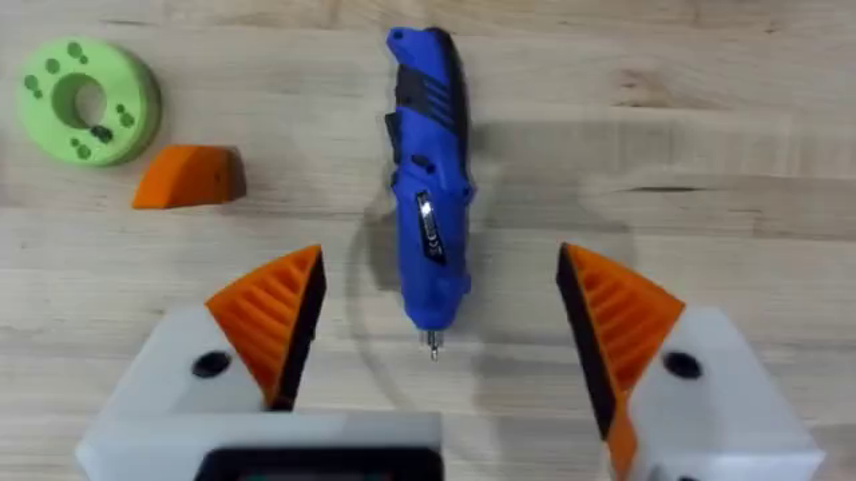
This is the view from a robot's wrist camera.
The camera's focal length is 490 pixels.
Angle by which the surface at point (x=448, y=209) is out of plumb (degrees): 62
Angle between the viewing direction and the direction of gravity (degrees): 7
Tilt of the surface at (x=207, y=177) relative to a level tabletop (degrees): 88
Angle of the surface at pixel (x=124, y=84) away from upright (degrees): 87
